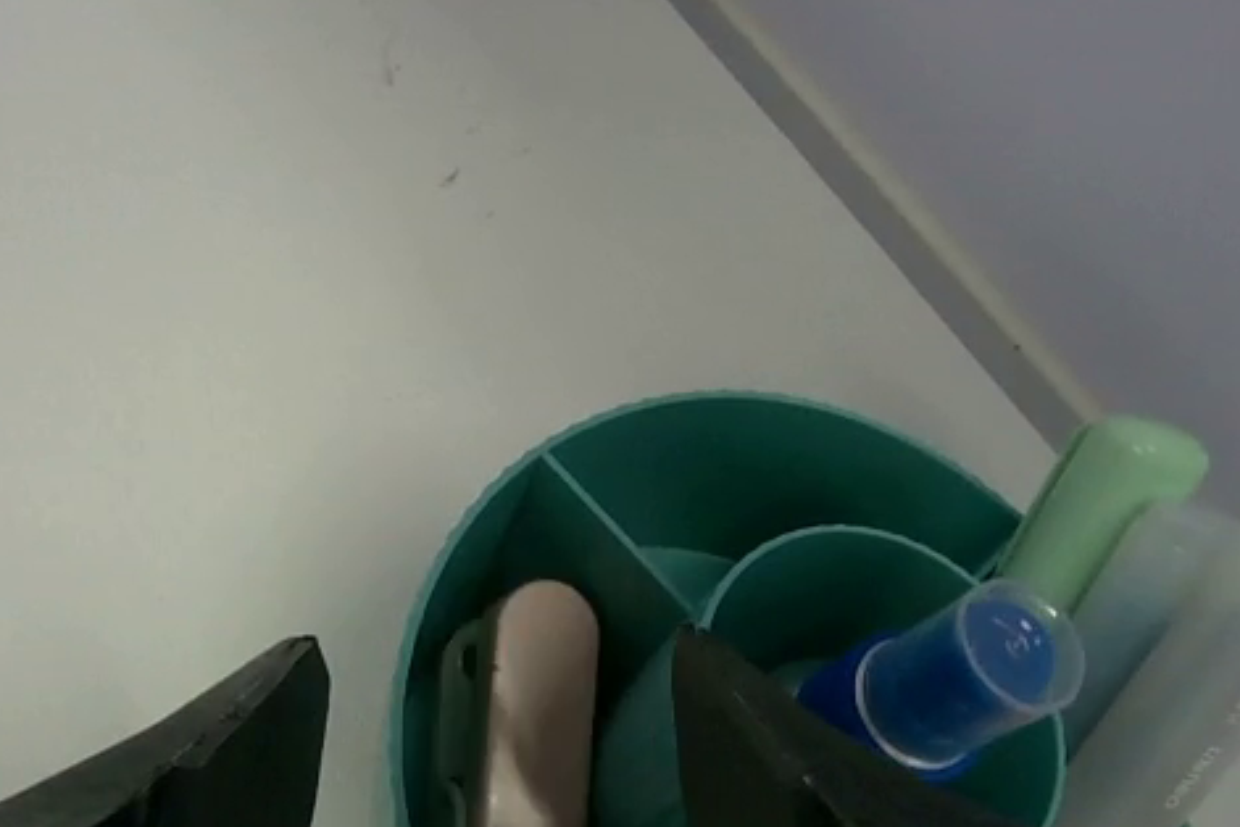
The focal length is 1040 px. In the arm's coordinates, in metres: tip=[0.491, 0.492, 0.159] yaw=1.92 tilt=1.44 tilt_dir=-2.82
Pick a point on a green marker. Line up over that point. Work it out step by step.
Green marker: pixel (1101, 493)
Going straight down, the gripper lands at: (457, 738)
Gap right in the image: about 0.106 m
Gap up in the image: about 0.038 m
Image right, in the arm's axes = (cos(yaw), sin(yaw)) = (cos(1.92), sin(1.92)) = (-0.342, 0.940)
Image up, in the arm's axes = (-sin(yaw), cos(yaw)) = (-0.940, -0.342)
Move = gap right * image right + gap up * image up = 0.106 * (-0.342, 0.940) + 0.038 * (-0.940, -0.342) = (-0.072, 0.087) m
Target = tip + move = (0.491, 0.492) + (-0.072, 0.087) = (0.419, 0.579) m
Distance to move = sqrt((-0.072)^2 + 0.087^2) = 0.113 m
Lined up already (within 0.02 m)? 0.113 >= 0.02, so no
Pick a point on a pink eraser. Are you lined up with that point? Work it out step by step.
Pink eraser: pixel (530, 738)
Going straight down, the gripper lands at: (457, 738)
Gap right in the image: about 0.012 m
Gap up in the image: about 0.000 m
Image right, in the arm's axes = (cos(yaw), sin(yaw)) = (cos(1.92), sin(1.92)) = (-0.342, 0.940)
Image up, in the arm's axes = (-sin(yaw), cos(yaw)) = (-0.940, -0.342)
Move = gap right * image right + gap up * image up = 0.012 * (-0.342, 0.940) + 0.000 * (-0.940, -0.342) = (-0.004, 0.011) m
Target = tip + move = (0.491, 0.492) + (-0.004, 0.011) = (0.487, 0.503) m
Distance to move = sqrt((-0.004)^2 + 0.011^2) = 0.012 m
Lined up (within 0.02 m)? 0.012 < 0.02, so yes
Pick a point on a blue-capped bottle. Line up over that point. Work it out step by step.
Blue-capped bottle: pixel (970, 667)
Going straight down, the gripper lands at: (457, 738)
Gap right in the image: about 0.050 m
Gap up in the image: about -0.013 m (measured parallel to the ground, though from here the point appears above the landing spot)
Image right, in the arm's axes = (cos(yaw), sin(yaw)) = (cos(1.92), sin(1.92)) = (-0.342, 0.940)
Image up, in the arm's axes = (-sin(yaw), cos(yaw)) = (-0.940, -0.342)
Move = gap right * image right + gap up * image up = 0.050 * (-0.342, 0.940) + (-0.013) * (-0.940, -0.342) = (-0.005, 0.051) m
Target = tip + move = (0.491, 0.492) + (-0.005, 0.051) = (0.486, 0.543) m
Distance to move = sqrt((-0.005)^2 + 0.051^2) = 0.051 m
Lined up already (within 0.02 m)? 0.051 >= 0.02, so no
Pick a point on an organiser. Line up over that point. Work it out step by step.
Organiser: pixel (741, 449)
Going straight down, the gripper lands at: (457, 738)
Gap right in the image: about 0.060 m
Gap up in the image: about 0.072 m
Image right, in the arm's axes = (cos(yaw), sin(yaw)) = (cos(1.92), sin(1.92)) = (-0.342, 0.940)
Image up, in the arm's axes = (-sin(yaw), cos(yaw)) = (-0.940, -0.342)
Move = gap right * image right + gap up * image up = 0.060 * (-0.342, 0.940) + 0.072 * (-0.940, -0.342) = (-0.088, 0.032) m
Target = tip + move = (0.491, 0.492) + (-0.088, 0.032) = (0.403, 0.524) m
Distance to move = sqrt((-0.088)^2 + 0.032^2) = 0.094 m
Lined up already (within 0.02 m)? 0.094 >= 0.02, so no
